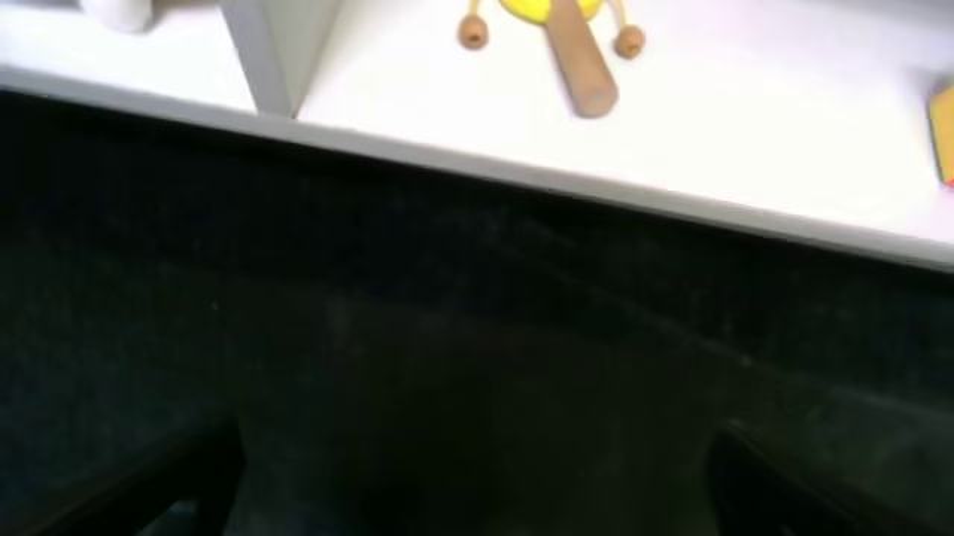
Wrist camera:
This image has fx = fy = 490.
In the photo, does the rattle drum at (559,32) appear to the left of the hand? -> No
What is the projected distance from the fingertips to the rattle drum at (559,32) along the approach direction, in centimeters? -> Roughly 14.5 centimeters.
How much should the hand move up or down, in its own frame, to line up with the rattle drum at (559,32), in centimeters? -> 6.7 centimeters up.
